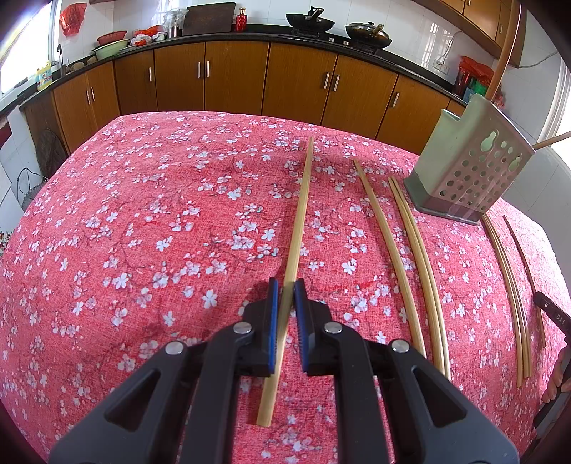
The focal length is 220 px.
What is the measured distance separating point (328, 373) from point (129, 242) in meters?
0.153

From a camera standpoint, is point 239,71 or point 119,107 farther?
point 119,107

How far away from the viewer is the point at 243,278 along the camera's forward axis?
13.2cm

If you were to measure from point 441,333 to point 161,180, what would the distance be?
0.267 metres

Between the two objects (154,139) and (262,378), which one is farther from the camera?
(154,139)

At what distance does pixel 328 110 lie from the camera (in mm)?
1197

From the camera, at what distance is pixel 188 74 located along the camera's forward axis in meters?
1.021

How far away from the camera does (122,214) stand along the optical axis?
0.480ft

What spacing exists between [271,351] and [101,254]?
0.473 feet

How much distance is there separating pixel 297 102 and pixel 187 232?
1314 millimetres

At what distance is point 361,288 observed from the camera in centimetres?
14.1

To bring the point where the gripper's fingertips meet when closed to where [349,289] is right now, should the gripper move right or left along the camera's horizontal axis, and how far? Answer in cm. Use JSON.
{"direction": "right", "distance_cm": 4.4}

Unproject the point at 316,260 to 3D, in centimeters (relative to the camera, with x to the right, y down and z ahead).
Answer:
(2.2, 1.9, 14.9)

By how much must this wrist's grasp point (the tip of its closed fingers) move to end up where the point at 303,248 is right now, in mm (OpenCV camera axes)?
(14, -24, 23)

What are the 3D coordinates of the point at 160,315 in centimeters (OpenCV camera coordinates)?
(-7.2, 4.8, 10.7)

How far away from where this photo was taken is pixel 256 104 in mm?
1201

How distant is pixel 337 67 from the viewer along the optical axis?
0.970 meters

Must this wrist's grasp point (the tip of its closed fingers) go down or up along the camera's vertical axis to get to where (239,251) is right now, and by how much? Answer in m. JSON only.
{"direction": "up", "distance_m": 0.023}

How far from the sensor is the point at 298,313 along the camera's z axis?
0.089 meters

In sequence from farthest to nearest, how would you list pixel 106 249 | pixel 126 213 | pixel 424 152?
pixel 424 152 → pixel 126 213 → pixel 106 249

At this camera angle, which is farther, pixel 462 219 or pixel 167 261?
pixel 462 219

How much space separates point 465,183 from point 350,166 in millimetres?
137

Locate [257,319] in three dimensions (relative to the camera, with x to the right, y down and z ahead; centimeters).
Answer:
(-1.0, 3.4, 8.1)

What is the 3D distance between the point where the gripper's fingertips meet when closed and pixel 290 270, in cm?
1.3

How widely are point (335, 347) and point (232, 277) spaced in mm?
82

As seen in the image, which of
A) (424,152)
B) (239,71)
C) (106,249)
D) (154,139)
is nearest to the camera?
(106,249)

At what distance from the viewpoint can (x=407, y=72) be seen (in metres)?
0.894
